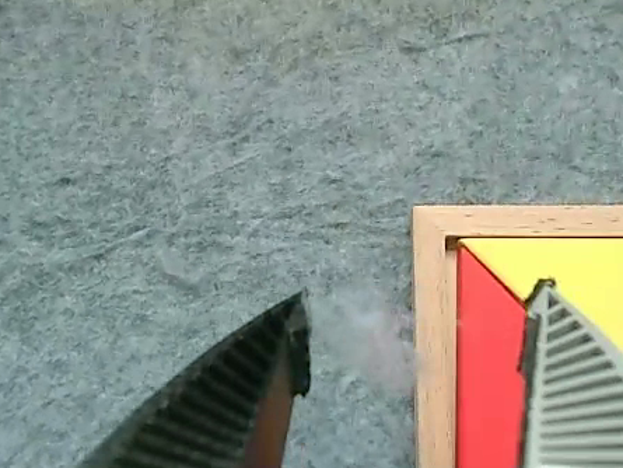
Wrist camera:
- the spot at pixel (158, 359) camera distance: 19.7 cm
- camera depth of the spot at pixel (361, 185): 20.1 cm
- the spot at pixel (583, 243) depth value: 18.3 cm
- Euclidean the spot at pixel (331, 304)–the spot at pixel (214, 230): 4.4 cm
